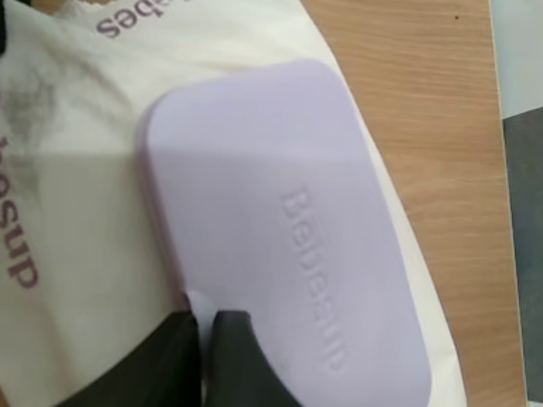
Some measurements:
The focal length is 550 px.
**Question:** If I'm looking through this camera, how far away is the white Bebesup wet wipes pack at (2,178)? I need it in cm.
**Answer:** 12 centimeters

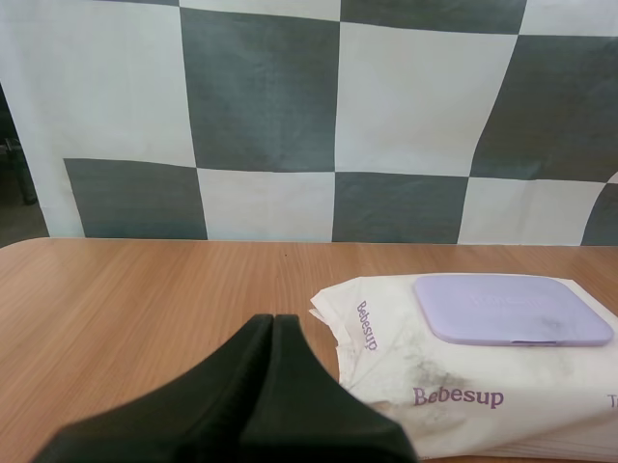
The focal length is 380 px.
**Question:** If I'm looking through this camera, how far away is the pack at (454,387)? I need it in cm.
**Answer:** 20 centimeters

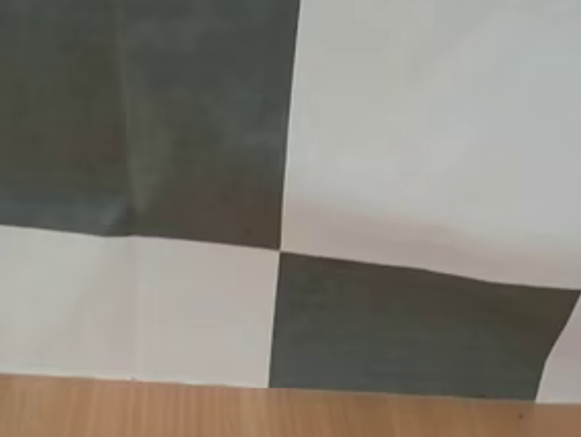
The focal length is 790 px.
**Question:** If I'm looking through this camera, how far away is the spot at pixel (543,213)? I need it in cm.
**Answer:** 39 centimeters

